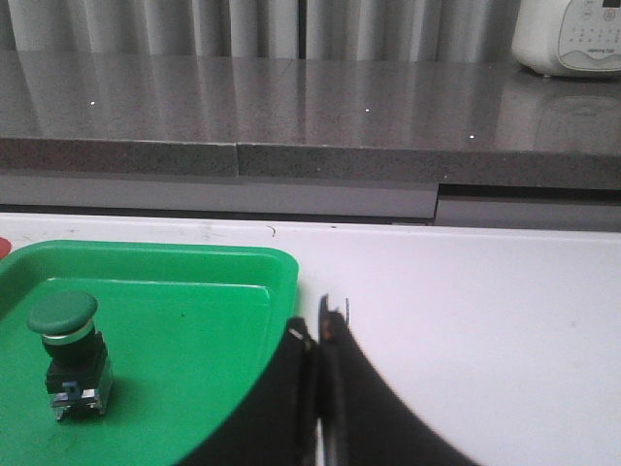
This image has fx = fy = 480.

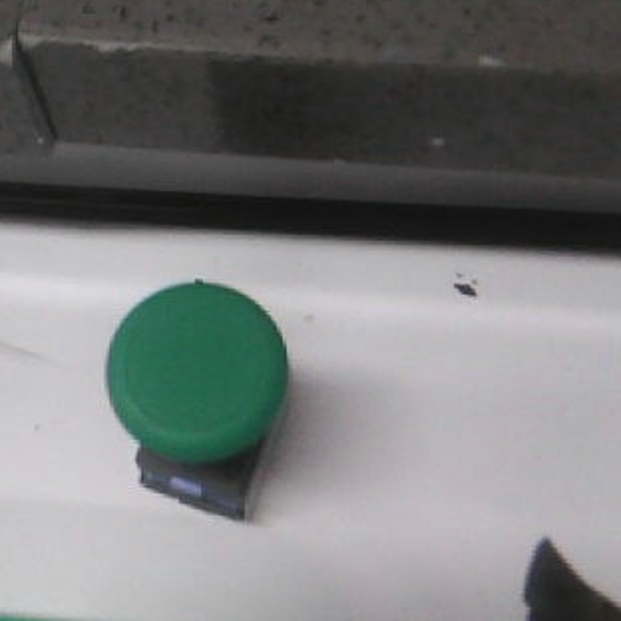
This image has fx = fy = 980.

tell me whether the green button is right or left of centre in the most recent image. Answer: Left
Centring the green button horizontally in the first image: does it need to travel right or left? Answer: Right
